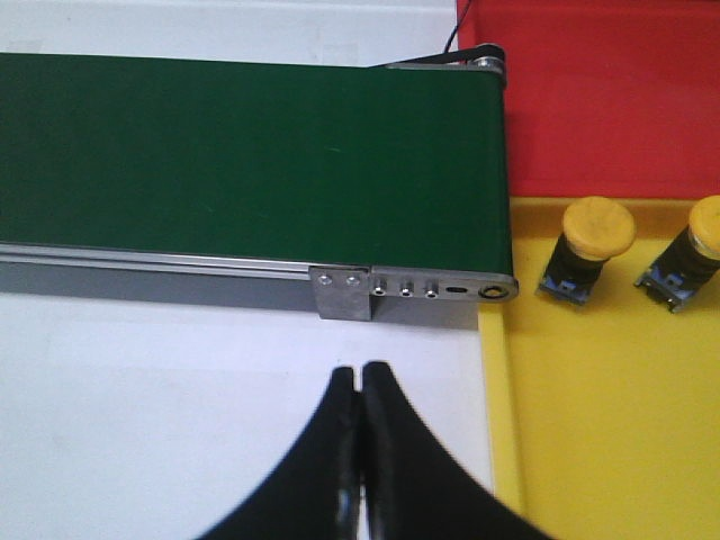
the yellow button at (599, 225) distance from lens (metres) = 0.30
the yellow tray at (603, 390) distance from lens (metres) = 0.33
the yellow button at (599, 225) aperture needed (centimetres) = 4
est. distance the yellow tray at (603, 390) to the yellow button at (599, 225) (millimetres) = 103
